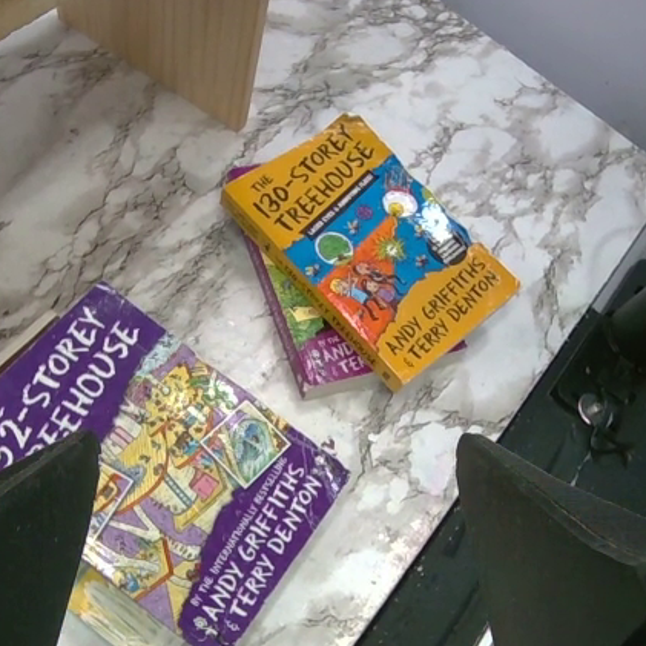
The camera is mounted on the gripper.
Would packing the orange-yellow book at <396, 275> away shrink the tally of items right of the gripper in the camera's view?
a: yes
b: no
a: yes
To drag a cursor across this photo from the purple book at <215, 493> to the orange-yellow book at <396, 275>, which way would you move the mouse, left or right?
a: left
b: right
b: right
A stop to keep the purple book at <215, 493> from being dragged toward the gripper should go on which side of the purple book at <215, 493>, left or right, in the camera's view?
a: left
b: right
b: right
